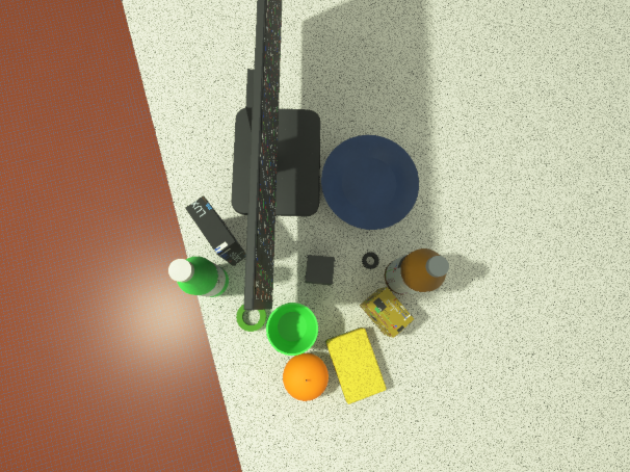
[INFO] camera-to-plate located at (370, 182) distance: 32.4 inches
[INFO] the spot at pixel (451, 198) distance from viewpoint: 32.7 inches
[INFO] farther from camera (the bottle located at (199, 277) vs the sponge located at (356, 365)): The sponge
